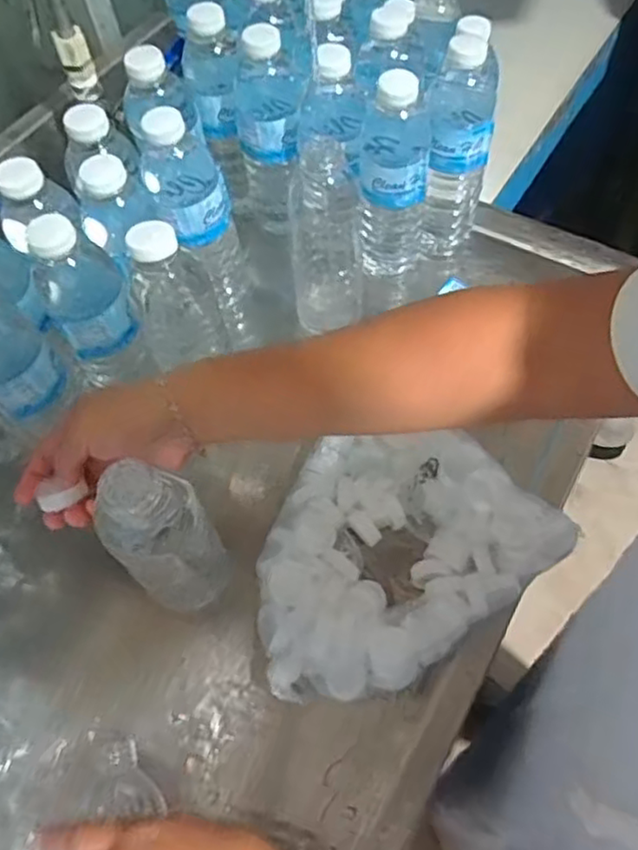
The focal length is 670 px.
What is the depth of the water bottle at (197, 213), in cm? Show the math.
Opposite edges: (142, 117), (254, 342)
Real size ~ 21.9 cm
Apparent size = sqrt((254 - 142)**2 + (342 - 117)**2) = 251 px
Distance from the camera = focal length * real size / apparent size = 670 * 21.9 / 251 = 58.5 cm
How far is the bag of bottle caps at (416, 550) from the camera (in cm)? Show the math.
Opposite edges: (262, 548), (575, 546)
Real size ~ 23.9 cm
Apparent size = sqrt((575 - 262)**2 + (548 - 546)**2) = 313 px
Distance from the camera = focal length * real size / apparent size = 670 * 23.9 / 313 = 51.2 cm
